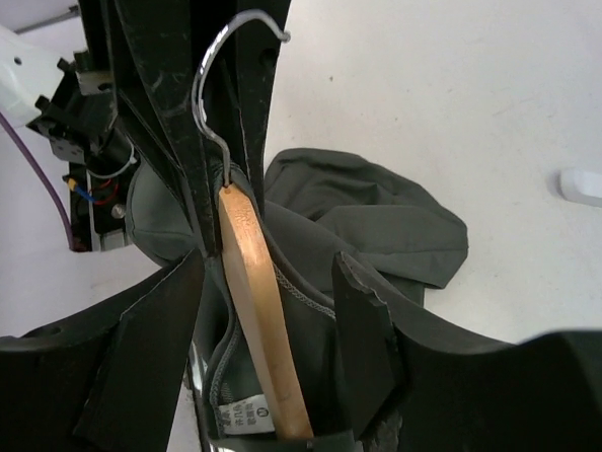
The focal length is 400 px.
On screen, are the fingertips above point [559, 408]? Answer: yes
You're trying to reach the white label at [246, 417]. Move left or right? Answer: left
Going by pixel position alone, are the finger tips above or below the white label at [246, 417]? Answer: above
